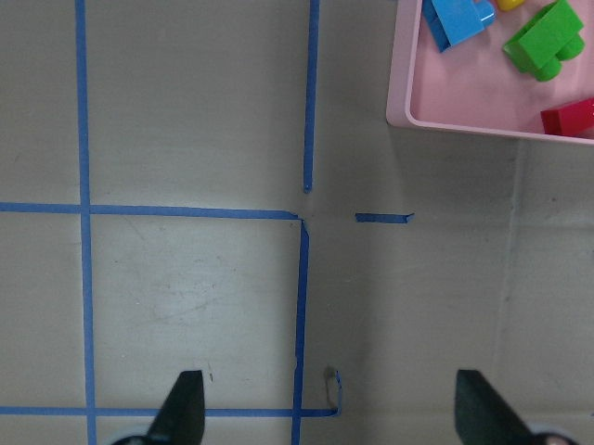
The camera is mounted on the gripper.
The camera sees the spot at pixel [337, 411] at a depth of 20.4 in.
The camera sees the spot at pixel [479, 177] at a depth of 19.2 in.
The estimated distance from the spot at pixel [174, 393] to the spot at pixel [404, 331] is 16.5 in.
